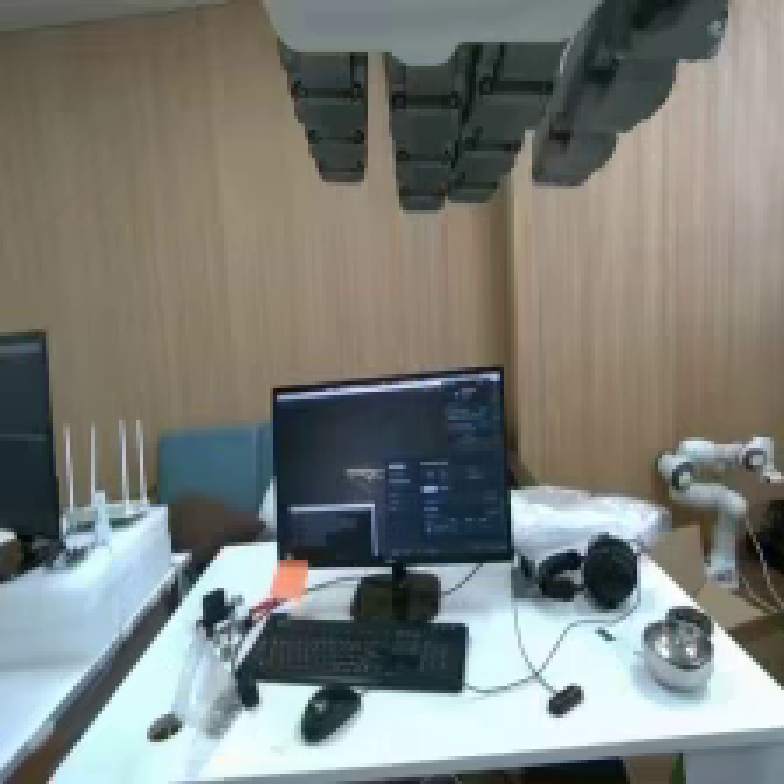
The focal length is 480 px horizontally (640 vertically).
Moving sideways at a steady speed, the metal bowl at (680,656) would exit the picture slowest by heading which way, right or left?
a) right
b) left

b)

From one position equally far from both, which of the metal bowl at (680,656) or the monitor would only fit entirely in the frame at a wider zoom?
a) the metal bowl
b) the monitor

b)

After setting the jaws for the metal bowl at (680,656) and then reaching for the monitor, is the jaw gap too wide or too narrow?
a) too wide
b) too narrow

b)

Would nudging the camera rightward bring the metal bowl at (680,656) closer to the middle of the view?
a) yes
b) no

a)

